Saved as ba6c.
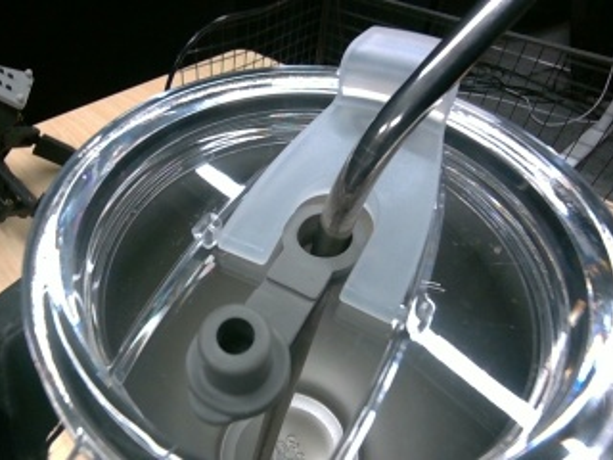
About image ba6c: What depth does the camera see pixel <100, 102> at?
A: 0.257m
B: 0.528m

B

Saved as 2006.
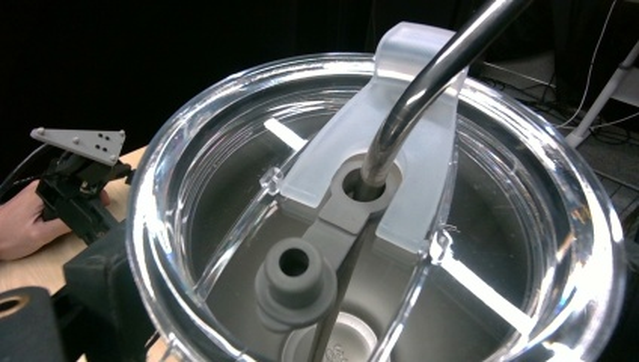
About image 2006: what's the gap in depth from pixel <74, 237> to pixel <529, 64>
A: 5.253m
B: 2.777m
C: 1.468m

C

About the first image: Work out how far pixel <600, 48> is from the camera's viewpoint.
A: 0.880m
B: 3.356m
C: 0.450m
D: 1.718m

D

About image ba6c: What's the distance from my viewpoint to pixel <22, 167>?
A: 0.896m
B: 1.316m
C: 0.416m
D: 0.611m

C

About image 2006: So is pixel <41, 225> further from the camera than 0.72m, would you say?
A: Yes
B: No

B

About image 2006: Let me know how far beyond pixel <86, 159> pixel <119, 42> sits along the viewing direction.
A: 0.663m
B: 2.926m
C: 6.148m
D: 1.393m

A

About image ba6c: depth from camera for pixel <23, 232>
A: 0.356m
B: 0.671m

A

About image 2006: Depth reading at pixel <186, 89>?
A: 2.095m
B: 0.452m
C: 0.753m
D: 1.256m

D

